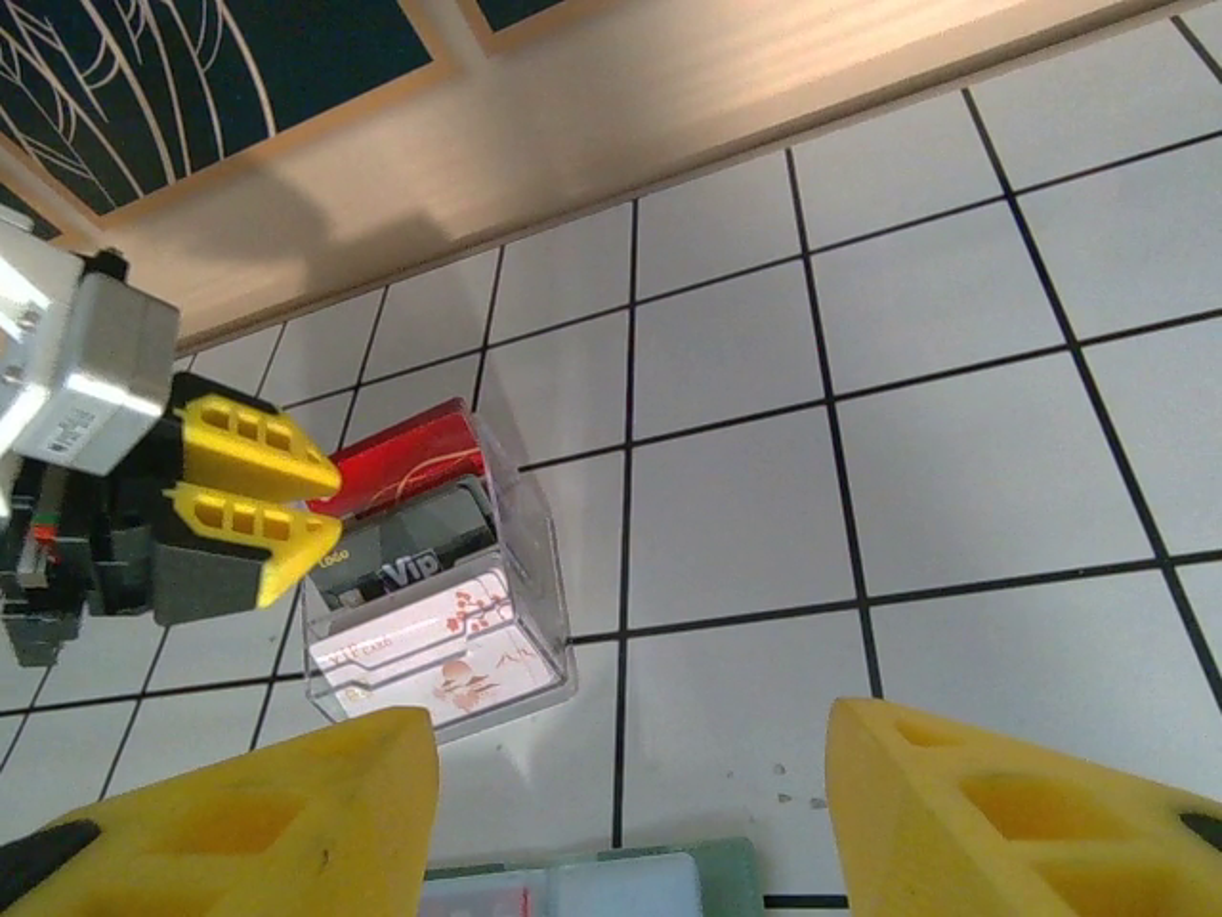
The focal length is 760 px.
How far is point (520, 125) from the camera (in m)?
0.495
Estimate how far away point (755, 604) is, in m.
0.306
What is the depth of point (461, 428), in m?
0.330
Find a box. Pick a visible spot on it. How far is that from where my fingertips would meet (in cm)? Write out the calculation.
Where the fingertips would meet: at (627, 744), depth ≈ 9.3 cm
Box: at (434, 610), depth ≈ 31.0 cm
Ahead = object depth − fingertip depth = 31.0 − 9.3 = 21.7 cm
Right of the fingertips ≈ -7.4 cm
Down from the fingertips ≈ 2.5 cm
Distance = √(ahead² + right² + down²) = √(21.7² + (-7.4)² + 2.5²) = 23.1 cm
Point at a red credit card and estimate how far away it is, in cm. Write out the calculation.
Location: (426, 449)
Opposite edges: (380, 433), (402, 500)
Size in pixels = √((402 − 380)² + (500 − 433)²) = 71 px
Physical size ≈ 3.2 cm
Depth = focal length × physical size ÷ size in pixels = 760 × 3.2 ÷ 71 = 34.3 cm
